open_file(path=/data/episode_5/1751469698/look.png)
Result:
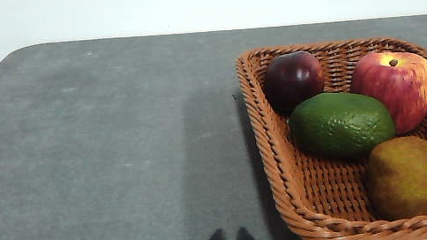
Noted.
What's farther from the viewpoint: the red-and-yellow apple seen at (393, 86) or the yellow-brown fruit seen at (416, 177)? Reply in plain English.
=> Of the red-and-yellow apple seen at (393, 86) and the yellow-brown fruit seen at (416, 177), the one with the larger depth is the red-and-yellow apple.
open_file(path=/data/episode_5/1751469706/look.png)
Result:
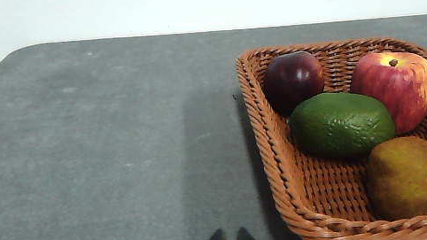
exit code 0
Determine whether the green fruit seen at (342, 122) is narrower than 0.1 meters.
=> Yes
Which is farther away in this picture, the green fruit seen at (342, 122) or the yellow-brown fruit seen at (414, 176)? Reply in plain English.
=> Comparing the green fruit seen at (342, 122) with the yellow-brown fruit seen at (414, 176), the object at greater depth is the green fruit.
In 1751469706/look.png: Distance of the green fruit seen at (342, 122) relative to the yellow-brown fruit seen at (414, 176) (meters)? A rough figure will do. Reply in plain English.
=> The distance from the yellow-brown fruit seen at (414, 176) to the green fruit seen at (342, 122) is 0.08 meters.
